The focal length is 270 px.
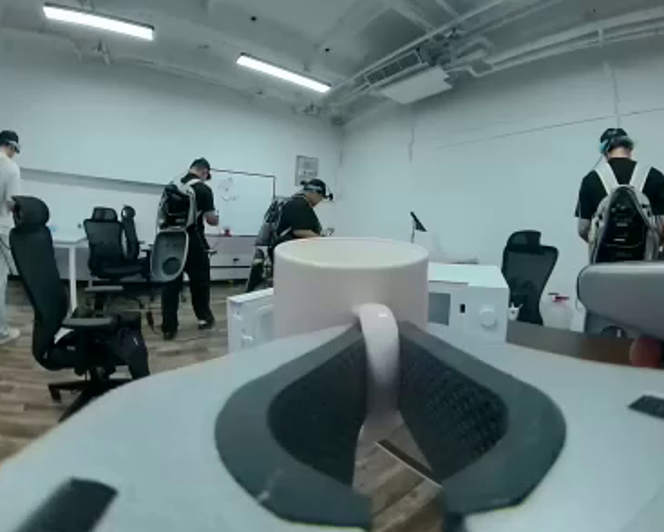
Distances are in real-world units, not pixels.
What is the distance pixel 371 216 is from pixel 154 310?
3228 mm

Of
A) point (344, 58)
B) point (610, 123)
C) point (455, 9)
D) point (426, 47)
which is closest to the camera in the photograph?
point (610, 123)

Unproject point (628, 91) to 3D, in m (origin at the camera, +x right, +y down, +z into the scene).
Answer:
(2.700, -1.415, 1.242)

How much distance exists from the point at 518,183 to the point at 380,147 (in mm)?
2265

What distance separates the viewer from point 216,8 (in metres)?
2.153

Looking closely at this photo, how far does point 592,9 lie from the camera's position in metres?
1.024

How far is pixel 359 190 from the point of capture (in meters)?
4.473

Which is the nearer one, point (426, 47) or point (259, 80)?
point (426, 47)

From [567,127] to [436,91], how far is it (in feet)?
5.485

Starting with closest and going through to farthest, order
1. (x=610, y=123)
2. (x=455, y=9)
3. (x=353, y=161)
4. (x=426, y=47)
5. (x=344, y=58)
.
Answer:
(x=610, y=123), (x=455, y=9), (x=426, y=47), (x=344, y=58), (x=353, y=161)

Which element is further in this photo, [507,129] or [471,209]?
[471,209]

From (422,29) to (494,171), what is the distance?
193.2 cm

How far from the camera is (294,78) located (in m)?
2.751

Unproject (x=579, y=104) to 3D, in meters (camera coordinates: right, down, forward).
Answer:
(2.408, -1.448, 1.659)

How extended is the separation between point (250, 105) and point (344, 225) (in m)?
2.582

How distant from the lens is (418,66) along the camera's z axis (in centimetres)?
232.6

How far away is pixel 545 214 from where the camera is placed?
2.202m

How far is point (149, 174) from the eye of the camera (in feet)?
11.157

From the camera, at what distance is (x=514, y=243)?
6.110ft

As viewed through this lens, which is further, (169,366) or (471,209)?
(471,209)

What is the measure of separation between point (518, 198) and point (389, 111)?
8.061 ft

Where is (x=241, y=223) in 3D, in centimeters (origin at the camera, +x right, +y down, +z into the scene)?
(-127.7, -55.8, 380.7)

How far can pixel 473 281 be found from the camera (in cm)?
64.8
